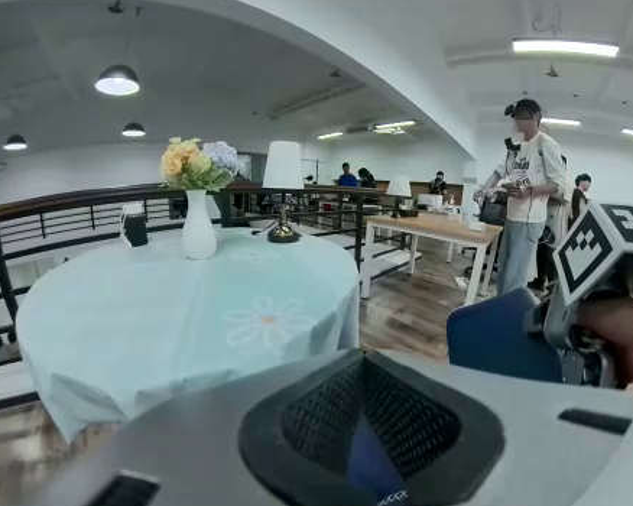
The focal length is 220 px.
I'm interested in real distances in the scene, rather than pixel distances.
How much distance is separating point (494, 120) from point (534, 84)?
185.5 cm

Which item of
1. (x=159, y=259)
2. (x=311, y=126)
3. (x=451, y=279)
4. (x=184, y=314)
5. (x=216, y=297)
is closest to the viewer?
(x=184, y=314)

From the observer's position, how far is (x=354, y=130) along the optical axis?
5.513 meters

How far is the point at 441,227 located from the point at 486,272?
3.234 feet

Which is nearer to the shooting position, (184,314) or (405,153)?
(184,314)

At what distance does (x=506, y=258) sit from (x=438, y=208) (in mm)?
1979

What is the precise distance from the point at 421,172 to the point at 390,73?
157.86 inches

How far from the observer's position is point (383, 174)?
564.3cm

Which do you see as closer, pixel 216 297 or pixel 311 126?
pixel 216 297

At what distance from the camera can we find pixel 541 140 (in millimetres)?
929

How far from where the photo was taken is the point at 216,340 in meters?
0.308

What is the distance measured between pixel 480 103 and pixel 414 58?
303.4 centimetres

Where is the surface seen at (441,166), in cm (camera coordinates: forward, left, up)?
(501.2, -330.6, 236.3)

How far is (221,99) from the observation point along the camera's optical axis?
482.6 centimetres

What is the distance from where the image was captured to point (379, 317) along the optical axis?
1656 millimetres

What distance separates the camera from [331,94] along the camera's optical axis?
14.088ft

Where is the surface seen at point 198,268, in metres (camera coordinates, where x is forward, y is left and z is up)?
(0.580, 0.320, -0.042)

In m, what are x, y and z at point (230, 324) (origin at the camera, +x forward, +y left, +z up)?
(0.346, 0.141, -0.114)

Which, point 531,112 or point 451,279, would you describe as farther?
point 451,279

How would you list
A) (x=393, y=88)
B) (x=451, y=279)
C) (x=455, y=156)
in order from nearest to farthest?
(x=393, y=88), (x=451, y=279), (x=455, y=156)

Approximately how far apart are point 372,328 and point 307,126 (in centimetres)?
645.6

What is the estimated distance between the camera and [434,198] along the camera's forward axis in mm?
3263

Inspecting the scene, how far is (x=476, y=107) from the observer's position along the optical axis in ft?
12.204
